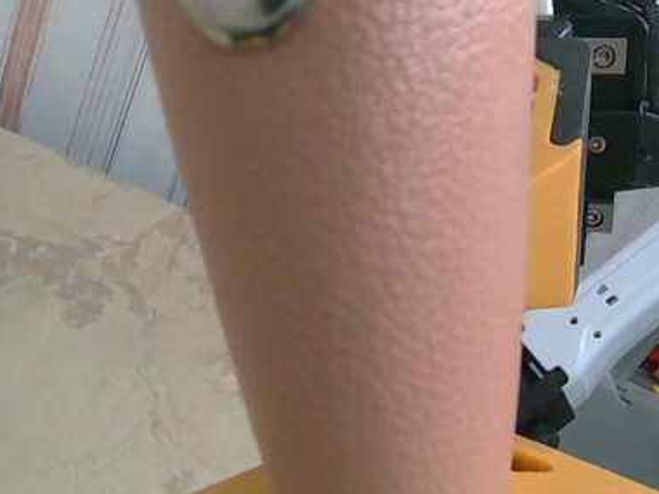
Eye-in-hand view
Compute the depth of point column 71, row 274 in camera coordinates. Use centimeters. From the viewpoint of this photo, point column 71, row 274 is 57.4 cm away.
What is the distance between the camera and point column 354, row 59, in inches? In this image, the depth of point column 354, row 59 is roughly 1.3 in.
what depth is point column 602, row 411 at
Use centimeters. The z-distance from the camera to point column 602, row 411 is 74.9 cm.
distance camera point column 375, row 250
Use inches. Relative to the camera, point column 375, row 250 sits at a depth of 1.5 in.
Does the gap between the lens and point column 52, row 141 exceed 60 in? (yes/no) No.
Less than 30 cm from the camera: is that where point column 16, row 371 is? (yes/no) No.
